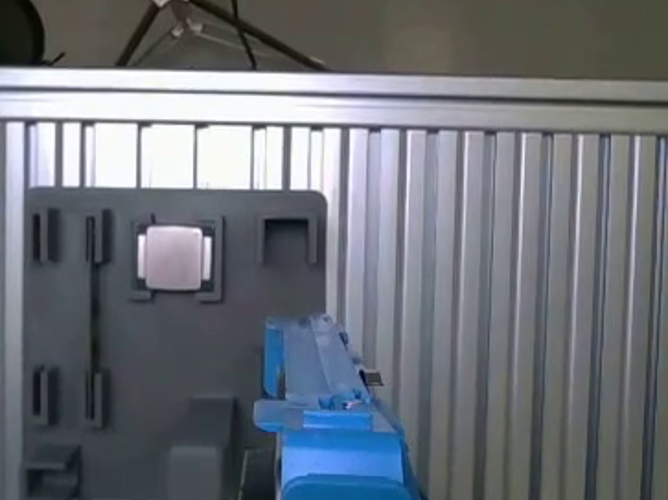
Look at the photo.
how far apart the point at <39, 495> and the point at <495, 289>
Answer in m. Roughly 0.34 metres
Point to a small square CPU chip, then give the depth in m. <172, 258>, 0.47 metres
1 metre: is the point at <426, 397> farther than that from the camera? No
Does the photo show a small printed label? No
